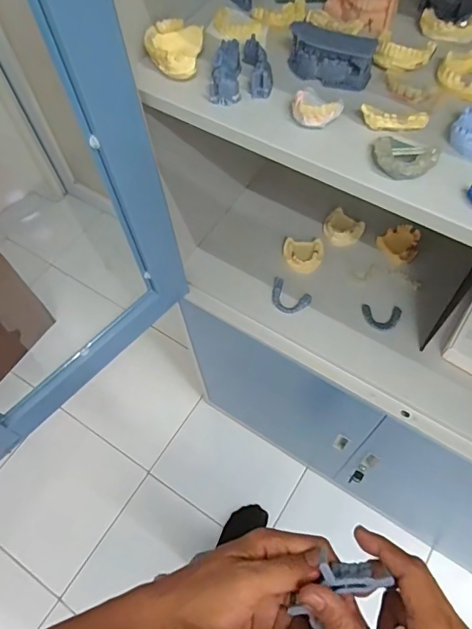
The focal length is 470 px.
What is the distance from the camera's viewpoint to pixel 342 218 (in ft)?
2.89

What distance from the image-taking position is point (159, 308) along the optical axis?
798 millimetres

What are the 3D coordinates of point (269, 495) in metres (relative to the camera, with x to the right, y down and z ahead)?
(0.100, 0.544, 1.401)

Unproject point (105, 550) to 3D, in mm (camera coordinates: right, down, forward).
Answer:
(-378, 684, 1351)

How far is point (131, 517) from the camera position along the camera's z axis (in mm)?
1392

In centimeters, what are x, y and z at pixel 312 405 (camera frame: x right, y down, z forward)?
(23.9, 28.5, 145.7)

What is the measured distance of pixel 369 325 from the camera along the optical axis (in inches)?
31.19

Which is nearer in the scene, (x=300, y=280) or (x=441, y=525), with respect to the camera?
(x=300, y=280)

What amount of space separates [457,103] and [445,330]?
390 mm

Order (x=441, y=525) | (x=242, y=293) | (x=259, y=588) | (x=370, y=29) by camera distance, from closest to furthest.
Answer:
(x=259, y=588)
(x=370, y=29)
(x=242, y=293)
(x=441, y=525)

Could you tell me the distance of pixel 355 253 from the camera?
85.4cm

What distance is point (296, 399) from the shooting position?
1468 mm

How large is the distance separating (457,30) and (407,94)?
113 mm

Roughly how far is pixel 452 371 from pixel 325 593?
1.725 feet

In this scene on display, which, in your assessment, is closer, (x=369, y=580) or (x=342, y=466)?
(x=369, y=580)

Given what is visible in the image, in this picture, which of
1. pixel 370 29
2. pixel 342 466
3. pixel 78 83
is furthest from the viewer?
pixel 342 466

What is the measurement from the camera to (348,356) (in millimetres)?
786

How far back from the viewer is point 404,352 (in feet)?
2.54

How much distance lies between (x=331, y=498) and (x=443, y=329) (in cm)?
78.9

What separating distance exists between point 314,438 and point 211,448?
323 mm

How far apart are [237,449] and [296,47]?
118.4cm

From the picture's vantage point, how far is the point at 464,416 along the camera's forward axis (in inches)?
28.86
